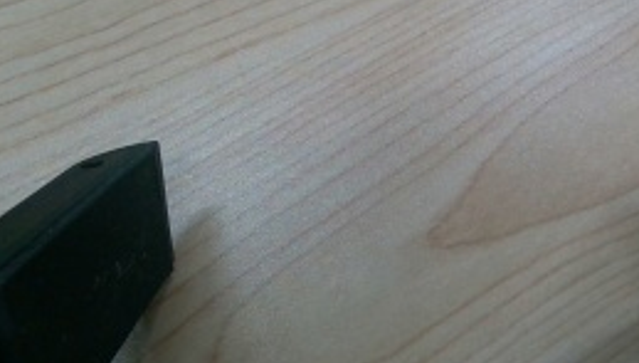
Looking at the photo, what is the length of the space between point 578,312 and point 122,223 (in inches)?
2.94

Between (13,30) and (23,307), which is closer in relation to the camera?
(23,307)

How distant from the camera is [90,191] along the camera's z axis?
71 millimetres

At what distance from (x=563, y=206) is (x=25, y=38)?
118mm

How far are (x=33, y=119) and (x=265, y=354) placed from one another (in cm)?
6.7

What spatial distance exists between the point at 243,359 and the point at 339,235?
0.086 ft

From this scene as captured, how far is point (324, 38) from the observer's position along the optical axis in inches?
4.53

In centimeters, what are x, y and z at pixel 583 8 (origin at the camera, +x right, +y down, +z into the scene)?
(5.9, -3.9, 11.2)

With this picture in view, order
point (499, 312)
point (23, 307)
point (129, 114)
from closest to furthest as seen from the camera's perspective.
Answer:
point (23, 307)
point (499, 312)
point (129, 114)

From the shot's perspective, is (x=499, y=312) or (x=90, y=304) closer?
(x=90, y=304)

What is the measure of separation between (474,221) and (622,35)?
0.056 meters

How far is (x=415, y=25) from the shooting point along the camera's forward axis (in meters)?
0.114

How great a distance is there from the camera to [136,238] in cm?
7.9

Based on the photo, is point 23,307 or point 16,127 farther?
point 16,127

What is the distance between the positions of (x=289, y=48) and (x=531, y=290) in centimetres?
6.9

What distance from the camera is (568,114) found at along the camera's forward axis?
0.103 meters

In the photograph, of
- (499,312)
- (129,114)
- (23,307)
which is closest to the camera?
(23,307)

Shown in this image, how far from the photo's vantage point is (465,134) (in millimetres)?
104

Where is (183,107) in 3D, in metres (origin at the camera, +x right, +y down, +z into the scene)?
(-0.027, -0.015, 0.112)

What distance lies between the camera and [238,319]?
0.095 m

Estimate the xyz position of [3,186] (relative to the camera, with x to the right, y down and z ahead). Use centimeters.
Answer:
(-6.0, 0.1, 10.9)

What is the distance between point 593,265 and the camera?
0.092 m

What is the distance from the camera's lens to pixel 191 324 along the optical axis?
96 mm
